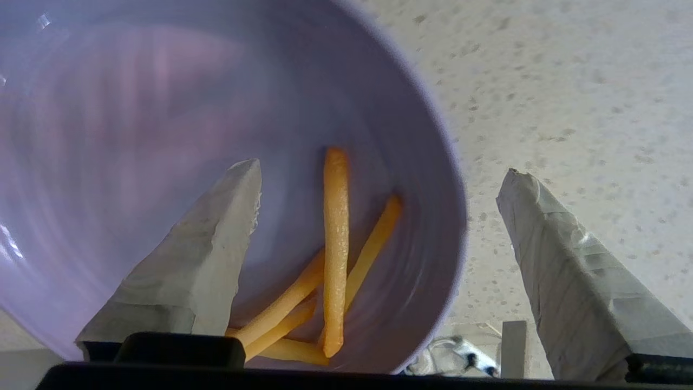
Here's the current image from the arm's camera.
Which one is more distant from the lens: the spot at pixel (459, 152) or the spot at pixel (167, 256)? The spot at pixel (459, 152)
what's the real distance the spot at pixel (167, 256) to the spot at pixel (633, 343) Roughly 9.9 cm
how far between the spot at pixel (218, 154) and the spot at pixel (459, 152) Roughly 9.7 cm
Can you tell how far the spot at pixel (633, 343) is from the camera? Roughly 6.6 cm
